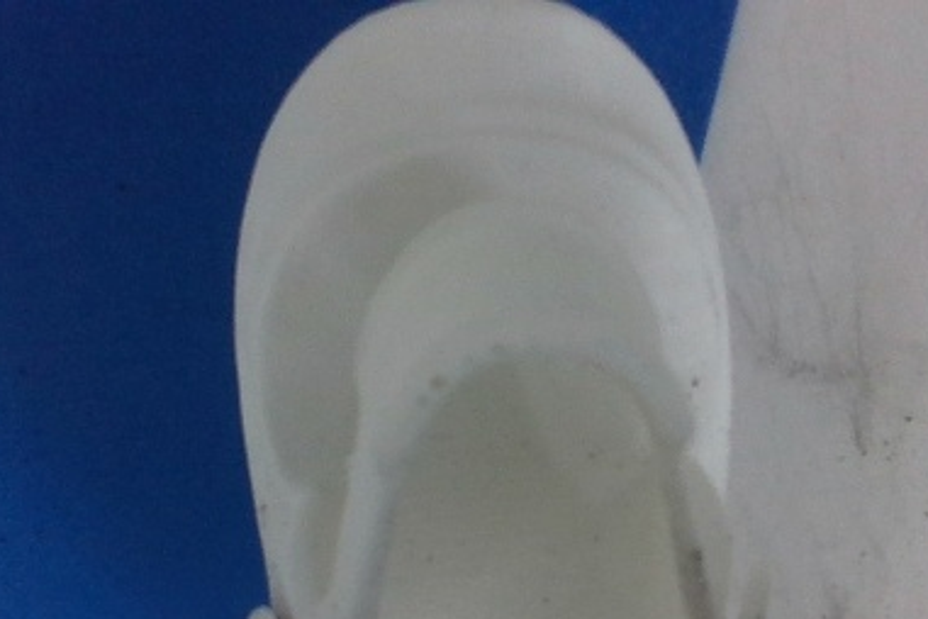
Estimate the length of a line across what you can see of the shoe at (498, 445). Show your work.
Actual size ≈ 7.1 cm
Endpoints: (253, 480), (726, 413)
Size in pixels = √((726 - 253)² + (480 - 413)²) = 478 px
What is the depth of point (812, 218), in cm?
14.7
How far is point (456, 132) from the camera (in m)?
0.14
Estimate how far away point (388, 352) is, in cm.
14.6
